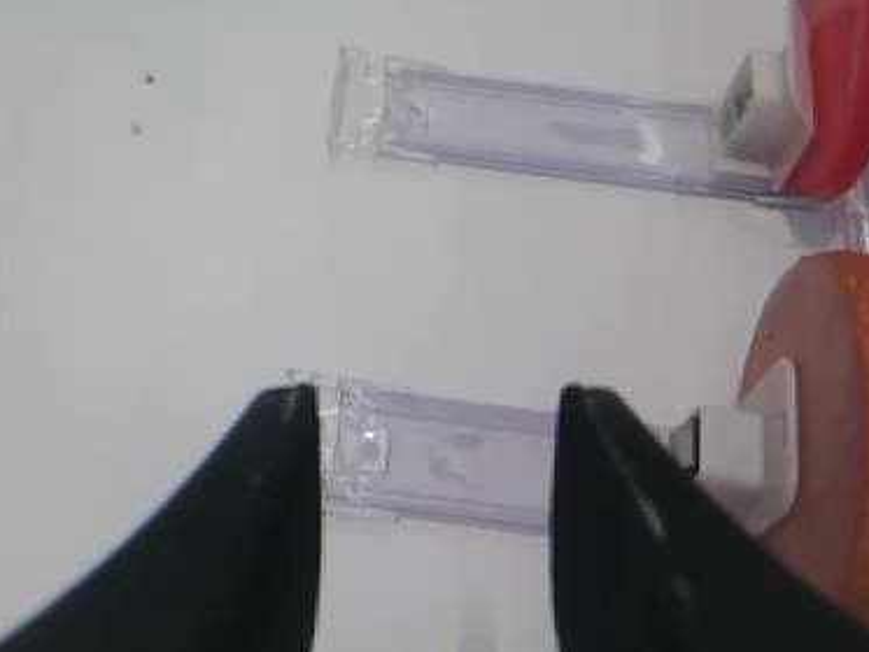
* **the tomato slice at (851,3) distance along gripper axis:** 211 millimetres.
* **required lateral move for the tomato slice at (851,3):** Right.
